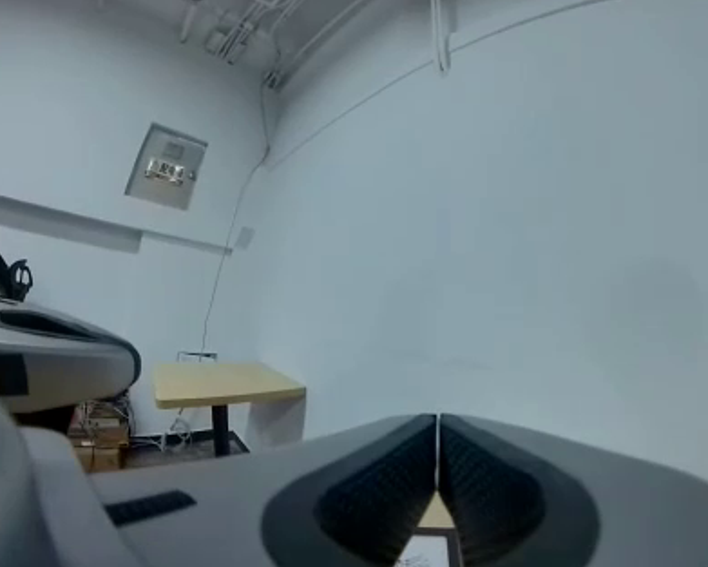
* **pixel of the white wall:** [638, 182]
